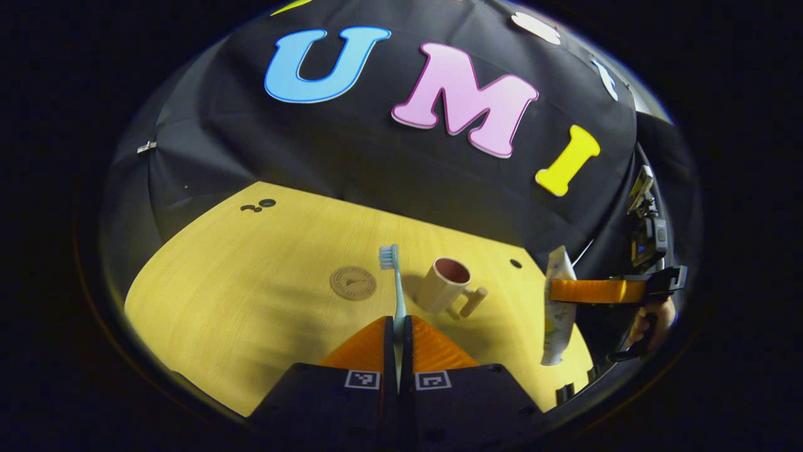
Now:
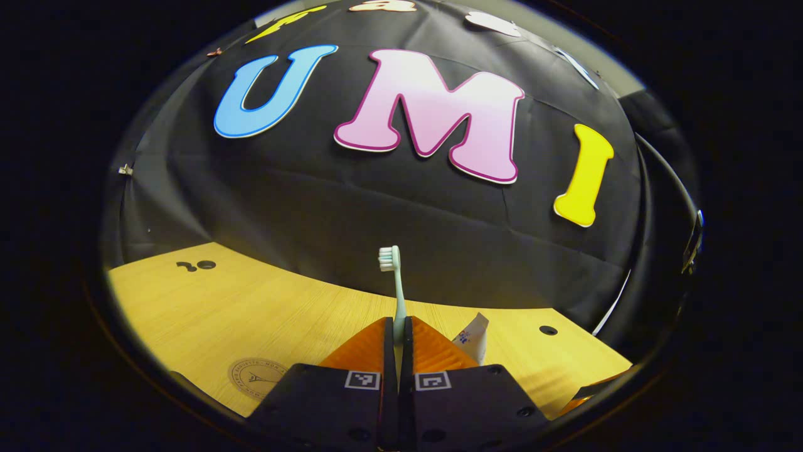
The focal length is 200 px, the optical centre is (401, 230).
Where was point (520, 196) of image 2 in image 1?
[510, 165]
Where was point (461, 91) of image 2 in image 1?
[488, 90]
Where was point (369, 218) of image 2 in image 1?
[408, 168]
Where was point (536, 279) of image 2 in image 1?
[513, 222]
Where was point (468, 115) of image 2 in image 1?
[488, 109]
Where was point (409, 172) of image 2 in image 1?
[440, 143]
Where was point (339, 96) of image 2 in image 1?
[393, 81]
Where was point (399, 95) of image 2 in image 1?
[441, 88]
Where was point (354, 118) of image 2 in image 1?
[407, 102]
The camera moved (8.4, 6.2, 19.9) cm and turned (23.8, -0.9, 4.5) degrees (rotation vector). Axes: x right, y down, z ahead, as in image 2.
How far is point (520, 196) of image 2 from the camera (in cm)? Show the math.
Same point in image 1: (510, 165)
Lens distortion: too large to triangulate
Depth ≈ 35.8 cm
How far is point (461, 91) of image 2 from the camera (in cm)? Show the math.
Same point in image 1: (488, 90)
Lens distortion: too large to triangulate
Depth ≈ 29.4 cm
